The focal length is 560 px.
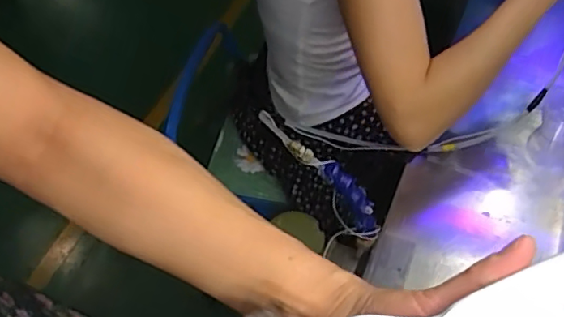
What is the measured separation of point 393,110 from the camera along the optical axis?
620 millimetres

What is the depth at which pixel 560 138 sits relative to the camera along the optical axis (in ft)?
2.44

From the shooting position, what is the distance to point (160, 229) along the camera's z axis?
1.096 feet

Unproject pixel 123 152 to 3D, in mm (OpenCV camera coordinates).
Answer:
(-91, -3, 336)

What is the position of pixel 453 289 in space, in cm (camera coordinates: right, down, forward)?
(8.4, 6.4, 26.5)

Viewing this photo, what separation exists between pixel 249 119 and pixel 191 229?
699 mm

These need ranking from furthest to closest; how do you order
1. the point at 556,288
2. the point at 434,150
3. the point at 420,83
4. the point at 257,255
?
1. the point at 434,150
2. the point at 420,83
3. the point at 257,255
4. the point at 556,288

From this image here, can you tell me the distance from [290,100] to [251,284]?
596 millimetres

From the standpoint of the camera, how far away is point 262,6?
77.8cm

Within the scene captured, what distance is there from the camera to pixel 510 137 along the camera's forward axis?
747 millimetres

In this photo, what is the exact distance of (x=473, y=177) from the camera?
73.7 centimetres

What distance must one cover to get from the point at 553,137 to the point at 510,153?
0.06 meters

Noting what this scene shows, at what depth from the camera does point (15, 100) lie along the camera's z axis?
1.038ft

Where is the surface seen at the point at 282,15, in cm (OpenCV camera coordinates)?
(0.3, -18.2, 75.7)

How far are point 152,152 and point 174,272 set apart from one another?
74 mm

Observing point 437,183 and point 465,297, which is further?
point 437,183

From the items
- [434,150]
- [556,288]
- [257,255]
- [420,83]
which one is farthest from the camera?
[434,150]

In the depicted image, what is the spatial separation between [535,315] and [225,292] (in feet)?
0.56

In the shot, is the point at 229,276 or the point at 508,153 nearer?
the point at 229,276

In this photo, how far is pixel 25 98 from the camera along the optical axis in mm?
322

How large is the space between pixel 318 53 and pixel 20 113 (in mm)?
530

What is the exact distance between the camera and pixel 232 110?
1.06 m

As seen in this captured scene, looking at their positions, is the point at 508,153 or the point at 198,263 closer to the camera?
the point at 198,263
